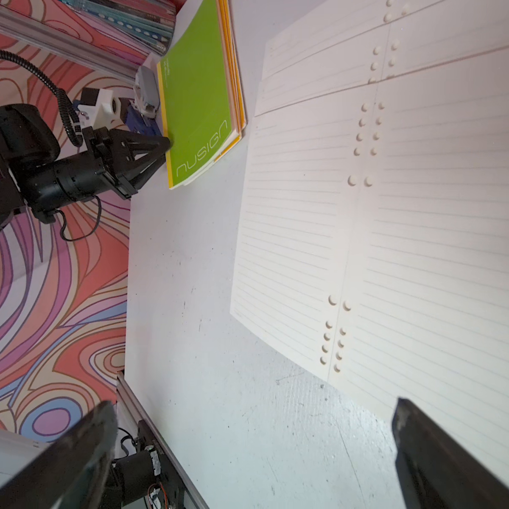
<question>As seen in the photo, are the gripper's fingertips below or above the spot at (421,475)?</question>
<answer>above</answer>
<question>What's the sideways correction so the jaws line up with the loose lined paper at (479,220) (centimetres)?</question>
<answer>right by 12.3 centimetres</answer>
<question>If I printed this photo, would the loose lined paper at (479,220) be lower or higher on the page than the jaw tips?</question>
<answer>higher</answer>
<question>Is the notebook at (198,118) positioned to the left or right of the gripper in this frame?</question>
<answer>left</answer>
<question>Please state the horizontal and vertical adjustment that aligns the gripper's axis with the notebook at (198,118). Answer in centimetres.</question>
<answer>left by 8.5 centimetres and up by 6.8 centimetres</answer>
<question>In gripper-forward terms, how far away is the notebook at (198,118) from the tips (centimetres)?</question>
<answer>36.6 centimetres</answer>
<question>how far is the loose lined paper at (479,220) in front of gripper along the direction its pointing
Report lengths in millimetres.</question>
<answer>88 millimetres</answer>
